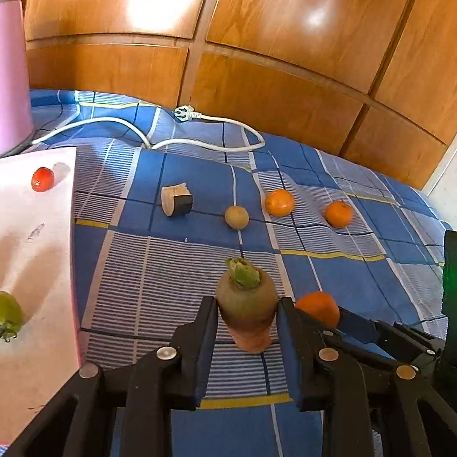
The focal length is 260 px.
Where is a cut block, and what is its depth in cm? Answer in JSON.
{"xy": [176, 199], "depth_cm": 25.3}
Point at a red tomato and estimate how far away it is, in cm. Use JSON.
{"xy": [42, 178], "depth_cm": 21.4}
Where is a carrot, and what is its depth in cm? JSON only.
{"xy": [247, 300], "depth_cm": 11.1}
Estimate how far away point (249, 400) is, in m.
0.155
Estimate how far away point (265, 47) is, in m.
0.391
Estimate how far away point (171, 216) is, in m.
0.266
